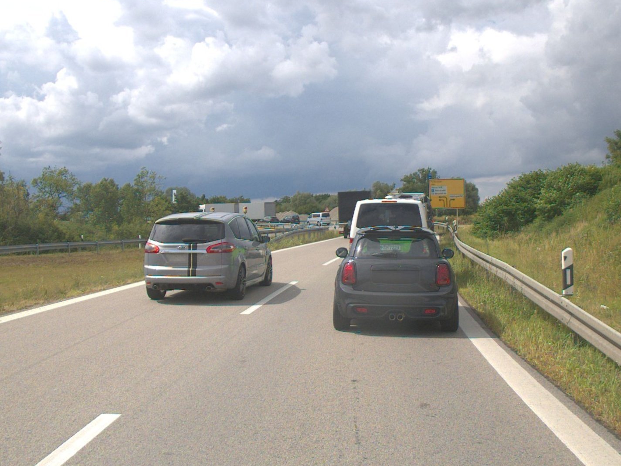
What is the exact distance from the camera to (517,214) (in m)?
57.9

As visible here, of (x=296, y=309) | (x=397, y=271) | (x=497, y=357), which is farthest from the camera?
(x=296, y=309)

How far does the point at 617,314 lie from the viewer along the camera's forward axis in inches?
433

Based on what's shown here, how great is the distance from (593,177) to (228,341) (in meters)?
45.1

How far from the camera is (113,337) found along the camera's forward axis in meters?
9.28

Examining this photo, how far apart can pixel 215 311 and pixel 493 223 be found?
4848cm

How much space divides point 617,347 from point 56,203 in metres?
69.8

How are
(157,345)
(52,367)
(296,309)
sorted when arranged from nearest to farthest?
(52,367)
(157,345)
(296,309)

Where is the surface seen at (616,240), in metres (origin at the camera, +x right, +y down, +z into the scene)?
(9.61, 0.22, 22.08)

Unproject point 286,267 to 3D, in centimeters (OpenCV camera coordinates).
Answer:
(-75, 104, 2188)

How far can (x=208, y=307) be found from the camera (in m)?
12.4

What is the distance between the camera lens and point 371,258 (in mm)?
9490

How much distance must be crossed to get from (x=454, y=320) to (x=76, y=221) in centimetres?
7496

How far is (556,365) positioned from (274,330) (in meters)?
4.03

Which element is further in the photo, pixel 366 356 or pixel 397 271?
pixel 397 271

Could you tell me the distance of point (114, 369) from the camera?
7.28m

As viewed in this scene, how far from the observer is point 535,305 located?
11.1 m

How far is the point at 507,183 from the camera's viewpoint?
6200 cm

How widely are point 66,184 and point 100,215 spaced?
6.83m

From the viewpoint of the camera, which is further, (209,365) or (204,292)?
(204,292)

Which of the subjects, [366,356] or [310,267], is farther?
[310,267]

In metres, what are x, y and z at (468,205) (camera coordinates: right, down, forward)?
(17.90, -2.95, 79.69)

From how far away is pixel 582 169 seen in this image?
48.6 m
